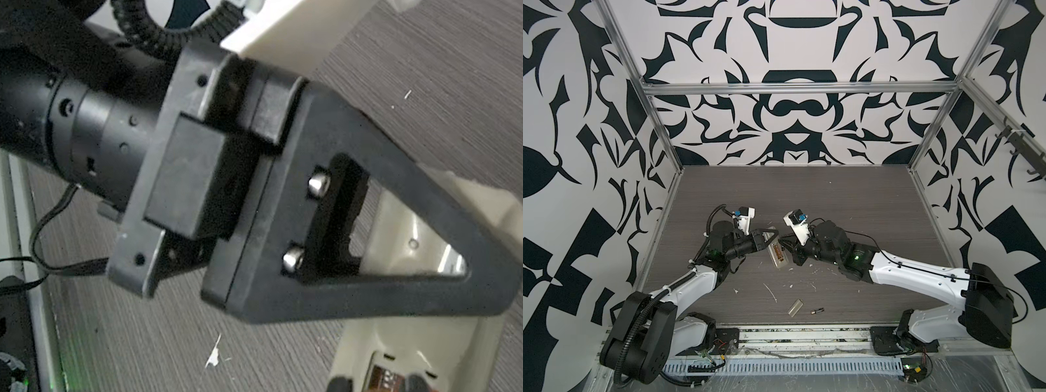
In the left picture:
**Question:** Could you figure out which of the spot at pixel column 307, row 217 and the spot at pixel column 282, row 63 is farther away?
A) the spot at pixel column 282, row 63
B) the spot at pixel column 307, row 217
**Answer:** A

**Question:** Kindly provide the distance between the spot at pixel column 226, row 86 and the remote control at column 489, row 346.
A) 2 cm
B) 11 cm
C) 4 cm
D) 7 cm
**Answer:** B

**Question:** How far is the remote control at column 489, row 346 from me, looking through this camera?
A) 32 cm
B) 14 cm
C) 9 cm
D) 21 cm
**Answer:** B

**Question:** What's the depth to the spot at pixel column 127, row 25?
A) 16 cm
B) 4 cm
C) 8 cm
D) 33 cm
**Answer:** A

